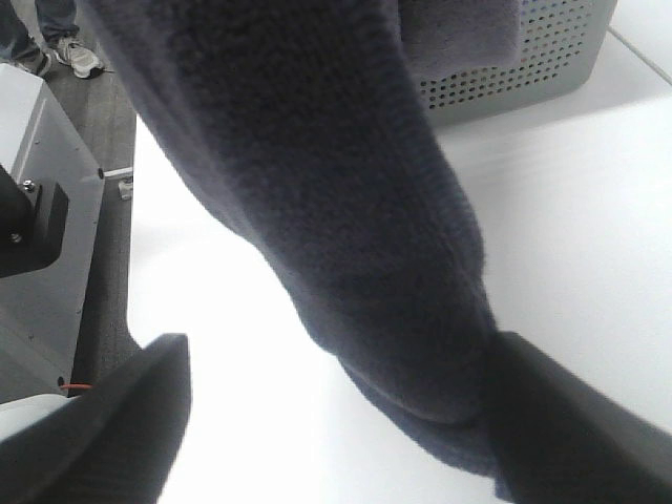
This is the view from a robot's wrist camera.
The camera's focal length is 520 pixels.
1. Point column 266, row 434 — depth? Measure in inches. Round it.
It's roughly 14 inches from the lens.
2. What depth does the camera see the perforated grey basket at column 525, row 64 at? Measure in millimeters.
490 millimeters.
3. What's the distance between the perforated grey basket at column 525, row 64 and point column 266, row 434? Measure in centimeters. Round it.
~39 centimeters
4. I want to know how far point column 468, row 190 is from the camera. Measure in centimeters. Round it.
Approximately 48 centimeters.
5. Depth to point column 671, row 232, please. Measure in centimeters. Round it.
Around 44 centimeters.
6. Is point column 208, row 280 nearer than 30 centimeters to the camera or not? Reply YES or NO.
NO.
